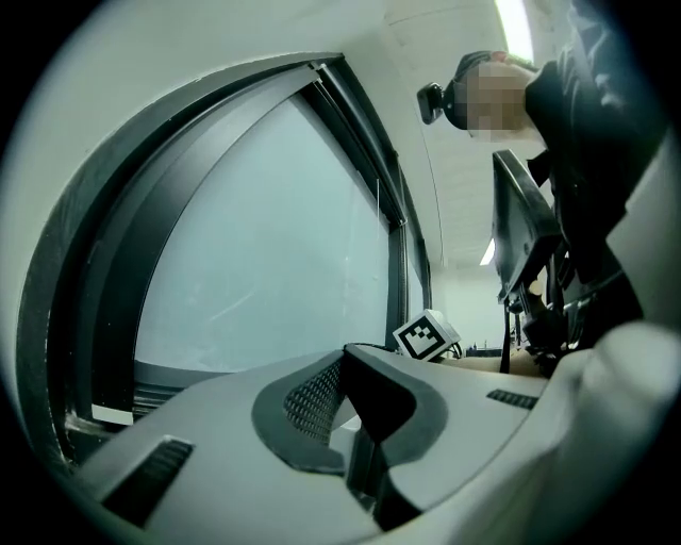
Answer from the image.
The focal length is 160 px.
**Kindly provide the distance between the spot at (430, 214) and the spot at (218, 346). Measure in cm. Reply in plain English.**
From the spot at (430, 214) to the spot at (218, 346) it is 233.8 cm.

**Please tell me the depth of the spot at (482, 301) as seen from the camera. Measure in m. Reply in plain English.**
The range from the camera to the spot at (482, 301) is 2.425 m.

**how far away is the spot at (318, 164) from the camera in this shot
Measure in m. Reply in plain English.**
The distance between the lens and the spot at (318, 164) is 0.406 m.

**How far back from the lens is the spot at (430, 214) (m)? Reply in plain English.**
The distance between the lens and the spot at (430, 214) is 1.890 m.

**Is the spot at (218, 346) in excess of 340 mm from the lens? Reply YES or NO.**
NO.

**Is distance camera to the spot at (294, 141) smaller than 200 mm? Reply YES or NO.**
NO.

